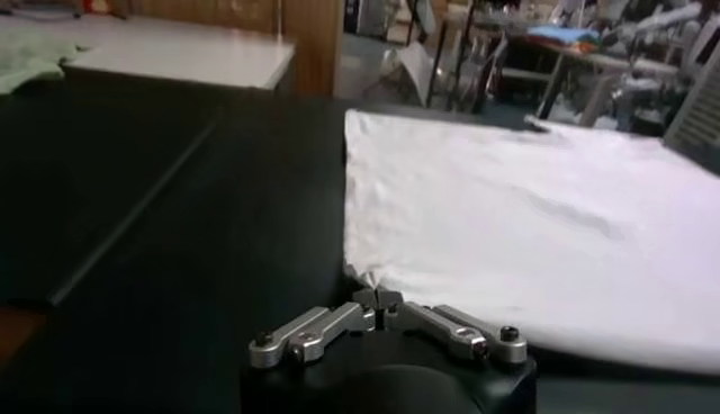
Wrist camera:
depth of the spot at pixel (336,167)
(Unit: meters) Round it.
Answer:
0.46 meters.
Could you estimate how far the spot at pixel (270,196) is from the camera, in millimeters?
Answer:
388 millimeters.
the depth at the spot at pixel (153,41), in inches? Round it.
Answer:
35 inches.
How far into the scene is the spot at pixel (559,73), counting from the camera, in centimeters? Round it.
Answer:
222 centimeters.
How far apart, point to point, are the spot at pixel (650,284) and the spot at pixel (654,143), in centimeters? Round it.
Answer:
48 centimeters.
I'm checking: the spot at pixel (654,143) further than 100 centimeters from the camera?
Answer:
No.
